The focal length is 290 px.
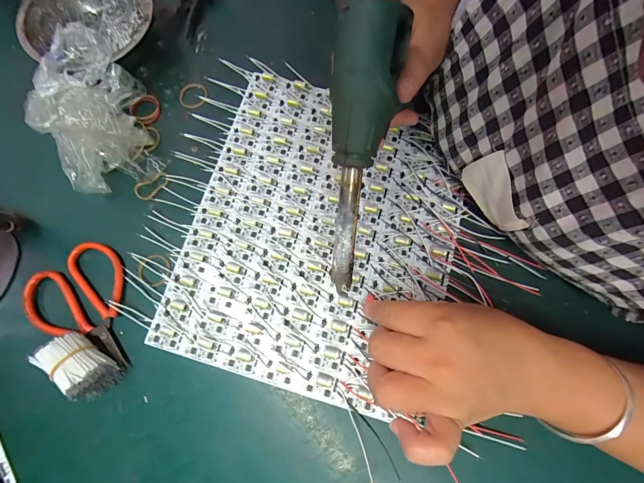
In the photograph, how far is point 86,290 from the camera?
0.260m

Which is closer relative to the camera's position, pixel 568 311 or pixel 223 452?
pixel 223 452

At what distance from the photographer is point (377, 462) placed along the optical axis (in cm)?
23.2

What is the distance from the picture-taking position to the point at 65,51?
260 millimetres

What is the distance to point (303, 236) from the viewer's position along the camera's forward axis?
274 millimetres

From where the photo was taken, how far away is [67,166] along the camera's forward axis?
0.251m

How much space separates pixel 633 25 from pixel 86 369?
1.296ft

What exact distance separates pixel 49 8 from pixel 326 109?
11.59 inches

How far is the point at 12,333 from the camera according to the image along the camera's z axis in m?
0.256

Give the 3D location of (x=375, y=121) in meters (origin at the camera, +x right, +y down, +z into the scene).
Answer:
(0.032, -0.071, 0.174)

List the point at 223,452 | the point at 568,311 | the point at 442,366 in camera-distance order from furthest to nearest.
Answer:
the point at 568,311, the point at 223,452, the point at 442,366

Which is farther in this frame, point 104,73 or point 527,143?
point 104,73

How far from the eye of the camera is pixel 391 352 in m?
0.188

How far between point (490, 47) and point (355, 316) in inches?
8.62

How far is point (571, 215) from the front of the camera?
182mm

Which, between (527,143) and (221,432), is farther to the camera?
(221,432)

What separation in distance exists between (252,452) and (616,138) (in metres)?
0.323

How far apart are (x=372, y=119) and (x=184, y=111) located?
0.228 meters

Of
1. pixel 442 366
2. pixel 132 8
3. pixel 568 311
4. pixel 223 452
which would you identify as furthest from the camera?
pixel 132 8

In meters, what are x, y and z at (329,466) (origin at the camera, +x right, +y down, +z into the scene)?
(0.006, 0.182, 0.235)

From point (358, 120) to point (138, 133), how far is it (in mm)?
224

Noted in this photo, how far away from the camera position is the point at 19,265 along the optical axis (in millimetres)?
268

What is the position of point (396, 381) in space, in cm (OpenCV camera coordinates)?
(4.6, 8.6, 18.0)
